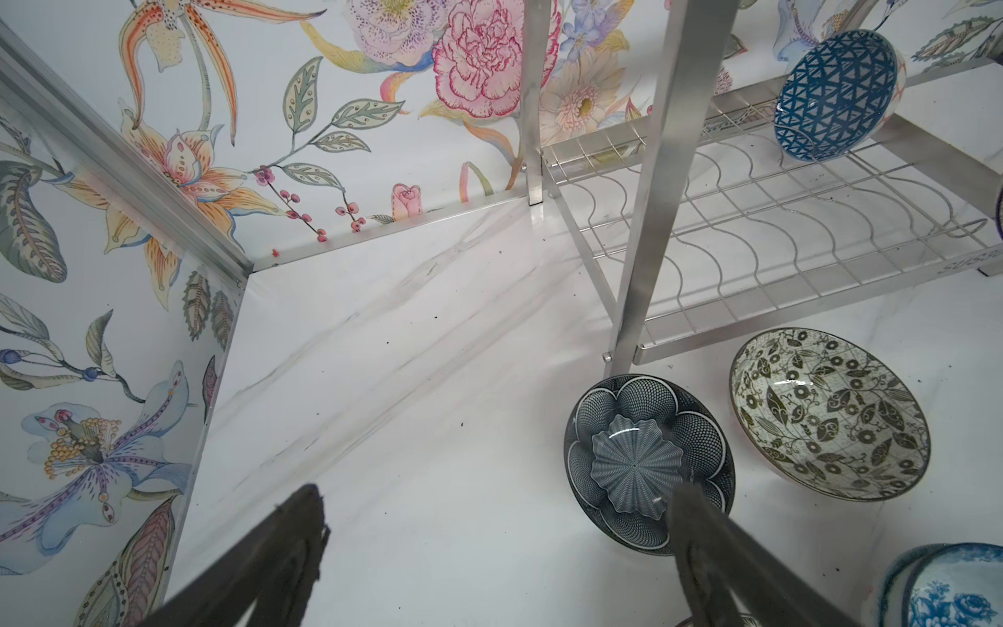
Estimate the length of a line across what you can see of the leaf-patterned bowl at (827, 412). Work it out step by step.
Physical size ≈ 10.6 cm
Opposite edges: (795, 480), (863, 350)
Apparent size = √((863 − 795)² + (480 − 350)²) = 147 px
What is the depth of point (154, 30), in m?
0.339
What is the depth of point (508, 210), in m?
0.496
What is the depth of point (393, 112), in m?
0.441
